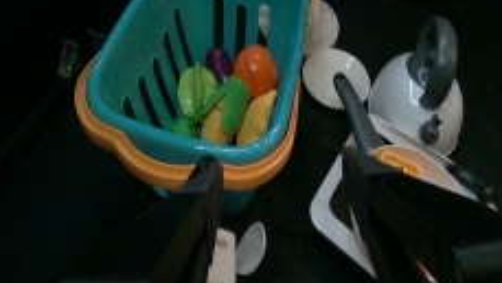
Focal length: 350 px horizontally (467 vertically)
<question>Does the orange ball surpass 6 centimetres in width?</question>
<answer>no</answer>
